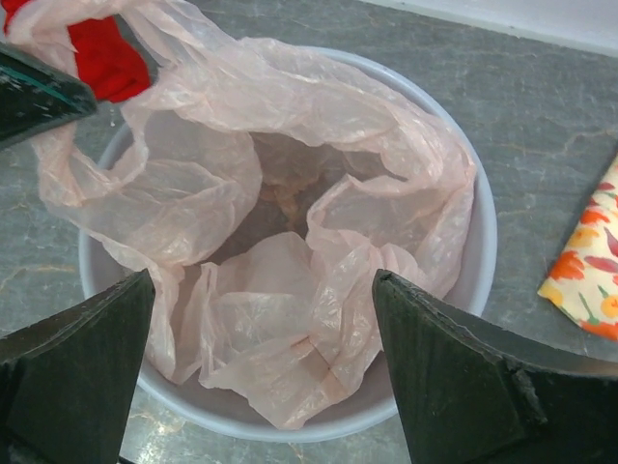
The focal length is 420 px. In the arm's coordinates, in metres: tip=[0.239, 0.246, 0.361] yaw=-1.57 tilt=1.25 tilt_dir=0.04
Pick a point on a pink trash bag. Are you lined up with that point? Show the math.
Pink trash bag: pixel (278, 333)
Going straight down, the gripper lands at: (278, 315)
Error right in the image ≈ -0.001 m
Error up in the image ≈ -0.009 m
Image right, in the arm's axes = (cos(yaw), sin(yaw)) = (cos(-1.57), sin(-1.57)) = (0.001, -1.000)
Image up, in the arm's axes = (-sin(yaw), cos(yaw)) = (1.000, 0.001)
Move = error right · image right + error up · image up = -0.001 · (0.001, -1.000) + (-0.009) · (1.000, 0.001) = (-0.009, 0.001) m
New position = tip + move = (0.239, 0.246) + (-0.009, 0.001) = (0.230, 0.247) m
Distance to move = √((-0.009)² + 0.001²) = 0.009 m
Lined up (within 0.02 m)? 0.009 < 0.02, so yes
